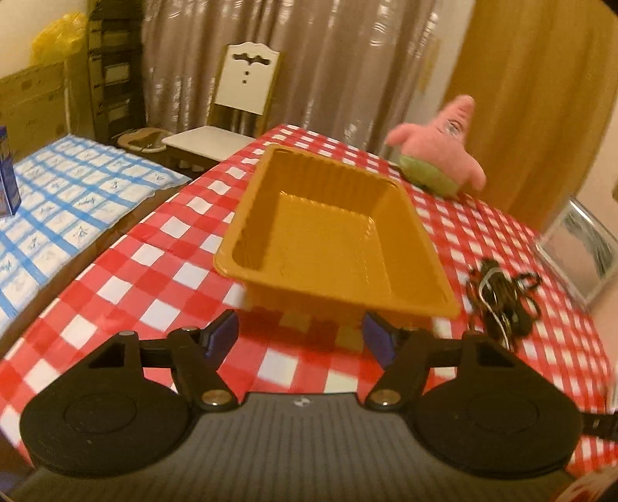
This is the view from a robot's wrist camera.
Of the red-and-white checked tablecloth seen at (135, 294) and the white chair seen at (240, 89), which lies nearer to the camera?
the red-and-white checked tablecloth
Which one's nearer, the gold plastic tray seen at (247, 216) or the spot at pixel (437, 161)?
the gold plastic tray seen at (247, 216)
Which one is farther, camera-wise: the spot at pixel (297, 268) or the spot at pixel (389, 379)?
the spot at pixel (297, 268)
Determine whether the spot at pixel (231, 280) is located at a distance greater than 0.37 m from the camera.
no
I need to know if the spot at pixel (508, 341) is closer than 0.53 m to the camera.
yes
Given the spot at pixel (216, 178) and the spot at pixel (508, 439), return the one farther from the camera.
the spot at pixel (216, 178)
